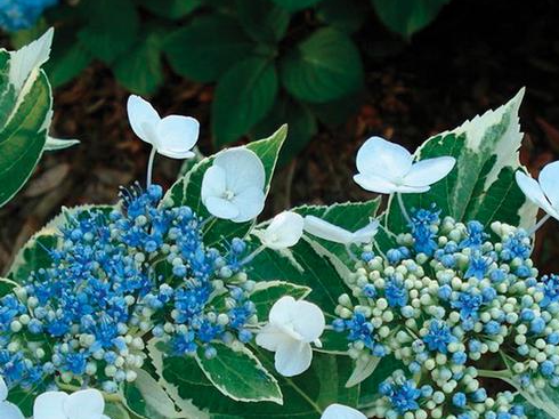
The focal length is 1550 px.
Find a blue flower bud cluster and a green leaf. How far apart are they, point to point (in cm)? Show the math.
Blue flower bud cluster: pixel (459, 328), depth ≈ 51.7 cm
Green leaf: pixel (256, 417), depth ≈ 56.8 cm
Difference across the image ≈ 7.8 cm
Depth difference = 56.8 - 51.7 = 5.1 cm
Total distance = √(difference across the image² + depth difference²) = √(7.8² + 5.1²) = 9.3 cm
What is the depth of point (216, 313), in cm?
53.0
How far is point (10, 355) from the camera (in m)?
0.510
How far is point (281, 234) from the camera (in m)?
0.528
